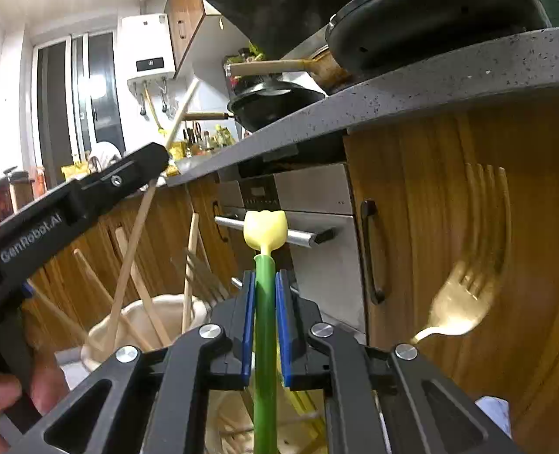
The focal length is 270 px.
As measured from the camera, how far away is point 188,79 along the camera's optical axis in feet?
5.230

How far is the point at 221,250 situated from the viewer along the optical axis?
1.052 meters

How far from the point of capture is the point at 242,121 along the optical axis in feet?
3.073

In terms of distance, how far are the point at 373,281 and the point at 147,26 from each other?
206.8 centimetres

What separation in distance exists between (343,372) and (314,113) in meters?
0.330

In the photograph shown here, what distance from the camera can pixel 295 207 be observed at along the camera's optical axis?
0.501 metres

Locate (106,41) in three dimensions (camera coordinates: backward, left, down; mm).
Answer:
(-1445, 1384, -1504)

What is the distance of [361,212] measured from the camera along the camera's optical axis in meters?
0.338

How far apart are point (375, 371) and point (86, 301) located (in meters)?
1.416

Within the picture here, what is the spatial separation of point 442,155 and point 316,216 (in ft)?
0.817

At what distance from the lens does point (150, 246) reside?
1201mm

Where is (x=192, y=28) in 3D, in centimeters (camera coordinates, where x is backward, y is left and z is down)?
(-109.4, 45.3, -106.2)

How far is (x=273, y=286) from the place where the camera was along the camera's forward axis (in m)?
0.123

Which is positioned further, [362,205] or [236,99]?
[236,99]

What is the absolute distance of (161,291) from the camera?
1245 millimetres

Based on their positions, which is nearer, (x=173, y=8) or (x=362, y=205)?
(x=362, y=205)

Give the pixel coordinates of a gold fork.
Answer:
[458, 299]
